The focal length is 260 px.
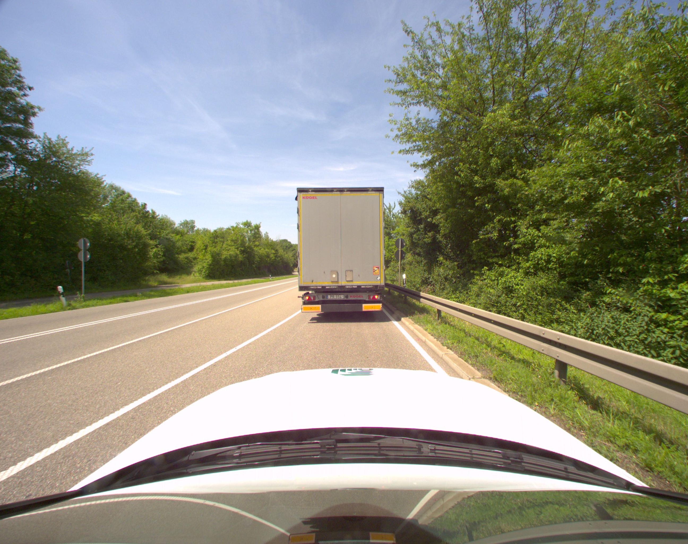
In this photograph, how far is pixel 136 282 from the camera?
26.5 m

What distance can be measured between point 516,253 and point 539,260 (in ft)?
7.22

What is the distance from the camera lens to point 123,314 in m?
9.75

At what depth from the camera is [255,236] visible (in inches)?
2576

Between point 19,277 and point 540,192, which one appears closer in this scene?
point 540,192

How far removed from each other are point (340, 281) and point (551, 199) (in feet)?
16.9

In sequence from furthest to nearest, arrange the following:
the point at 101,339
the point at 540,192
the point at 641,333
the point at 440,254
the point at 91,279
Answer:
the point at 91,279 > the point at 440,254 > the point at 101,339 > the point at 540,192 > the point at 641,333

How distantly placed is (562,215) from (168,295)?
21.0m

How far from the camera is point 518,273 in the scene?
304 inches

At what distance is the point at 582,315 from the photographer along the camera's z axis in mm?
4800

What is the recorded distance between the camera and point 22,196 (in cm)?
1546

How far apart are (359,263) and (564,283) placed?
16.6ft

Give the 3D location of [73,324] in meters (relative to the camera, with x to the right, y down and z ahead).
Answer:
(-8.26, 1.61, 7.73)

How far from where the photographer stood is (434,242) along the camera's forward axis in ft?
48.3

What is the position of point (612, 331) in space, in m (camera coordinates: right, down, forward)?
(4.44, 1.02, 4.34)

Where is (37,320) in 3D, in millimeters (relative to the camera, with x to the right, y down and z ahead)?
(-10492, 1649, 8667)

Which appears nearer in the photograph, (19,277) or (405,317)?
(405,317)

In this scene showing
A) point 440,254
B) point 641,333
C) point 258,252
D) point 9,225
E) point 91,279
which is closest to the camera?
point 641,333

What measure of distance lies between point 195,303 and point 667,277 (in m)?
15.7

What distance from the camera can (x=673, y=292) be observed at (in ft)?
13.2

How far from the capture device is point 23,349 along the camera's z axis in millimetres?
5118

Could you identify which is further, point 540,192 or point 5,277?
point 5,277

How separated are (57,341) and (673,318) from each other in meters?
11.9
